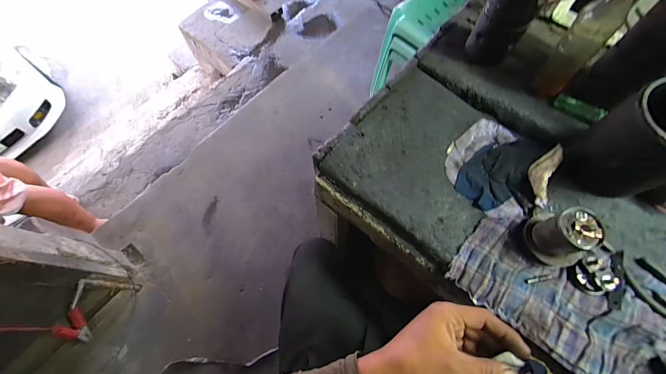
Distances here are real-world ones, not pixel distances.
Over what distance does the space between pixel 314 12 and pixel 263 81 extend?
0.916m

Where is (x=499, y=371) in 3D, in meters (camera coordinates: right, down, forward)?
(0.161, 0.178, 0.275)

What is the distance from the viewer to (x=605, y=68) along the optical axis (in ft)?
1.442

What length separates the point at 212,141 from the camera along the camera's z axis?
1.524 meters

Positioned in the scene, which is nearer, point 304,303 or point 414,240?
point 414,240

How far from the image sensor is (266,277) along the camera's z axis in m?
1.238

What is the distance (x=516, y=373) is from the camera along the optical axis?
0.906 feet

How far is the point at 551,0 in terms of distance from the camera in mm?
547

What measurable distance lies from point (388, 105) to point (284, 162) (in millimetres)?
1021

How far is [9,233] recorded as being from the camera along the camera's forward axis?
81.2cm

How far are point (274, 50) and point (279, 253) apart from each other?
1679 millimetres

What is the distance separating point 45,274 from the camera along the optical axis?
896 millimetres

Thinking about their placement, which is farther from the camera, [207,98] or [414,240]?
[207,98]

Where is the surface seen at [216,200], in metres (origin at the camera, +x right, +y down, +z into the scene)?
(-0.568, 0.064, 1.392)

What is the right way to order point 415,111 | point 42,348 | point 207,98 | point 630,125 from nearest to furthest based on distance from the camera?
point 630,125
point 415,111
point 42,348
point 207,98

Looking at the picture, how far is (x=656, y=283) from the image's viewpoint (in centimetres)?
37.1

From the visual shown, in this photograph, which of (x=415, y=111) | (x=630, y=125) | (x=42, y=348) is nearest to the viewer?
(x=630, y=125)

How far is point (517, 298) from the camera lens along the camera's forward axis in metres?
0.374

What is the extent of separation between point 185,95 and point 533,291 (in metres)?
2.763

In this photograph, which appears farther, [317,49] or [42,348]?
[317,49]

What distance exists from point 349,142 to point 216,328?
1.054 metres

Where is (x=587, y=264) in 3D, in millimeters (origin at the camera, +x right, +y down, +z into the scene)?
(335, 101, 374)

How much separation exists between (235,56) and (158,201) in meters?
1.409
